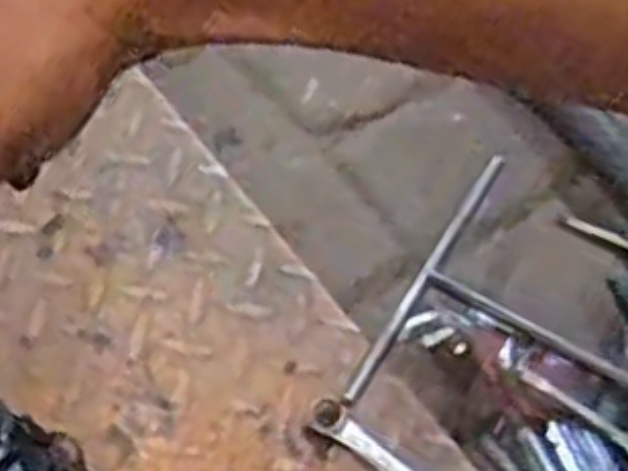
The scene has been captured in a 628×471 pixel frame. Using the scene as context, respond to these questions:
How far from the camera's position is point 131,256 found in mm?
757

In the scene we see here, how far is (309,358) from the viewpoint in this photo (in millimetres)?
717

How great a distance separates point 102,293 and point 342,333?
0.480 ft

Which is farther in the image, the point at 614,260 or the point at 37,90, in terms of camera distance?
the point at 614,260

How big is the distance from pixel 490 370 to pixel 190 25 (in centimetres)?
41.9

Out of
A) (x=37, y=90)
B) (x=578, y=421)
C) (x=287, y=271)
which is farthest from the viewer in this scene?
(x=287, y=271)

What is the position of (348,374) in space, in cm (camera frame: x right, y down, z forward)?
(1.9, 7.9, 71.0)

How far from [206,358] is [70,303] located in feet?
0.298

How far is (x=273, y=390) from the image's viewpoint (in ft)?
2.323

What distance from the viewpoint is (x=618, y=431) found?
0.683 metres

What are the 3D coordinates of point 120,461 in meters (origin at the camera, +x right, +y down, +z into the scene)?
(-0.107, 0.126, 0.692)

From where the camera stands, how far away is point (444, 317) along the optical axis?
0.715m

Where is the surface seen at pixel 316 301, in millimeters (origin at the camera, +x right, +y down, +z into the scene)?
(1, 39, 738)

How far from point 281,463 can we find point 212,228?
0.517ft

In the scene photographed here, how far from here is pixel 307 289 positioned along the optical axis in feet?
2.433

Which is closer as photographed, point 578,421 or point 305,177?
point 578,421

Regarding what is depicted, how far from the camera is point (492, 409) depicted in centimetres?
68.1

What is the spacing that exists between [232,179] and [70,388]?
167 mm

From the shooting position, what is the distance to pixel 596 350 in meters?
0.708

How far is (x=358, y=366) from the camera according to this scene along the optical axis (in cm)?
70.4

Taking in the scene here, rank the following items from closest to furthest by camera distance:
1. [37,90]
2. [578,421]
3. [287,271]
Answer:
1. [37,90]
2. [578,421]
3. [287,271]

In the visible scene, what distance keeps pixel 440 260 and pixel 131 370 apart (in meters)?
0.188

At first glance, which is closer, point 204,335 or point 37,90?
point 37,90
